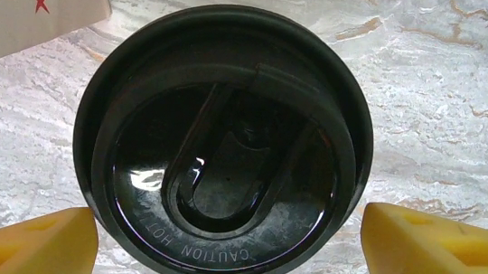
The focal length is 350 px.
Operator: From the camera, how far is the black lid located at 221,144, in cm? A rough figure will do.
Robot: 8 centimetres
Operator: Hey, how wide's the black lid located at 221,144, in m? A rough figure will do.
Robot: 0.07 metres
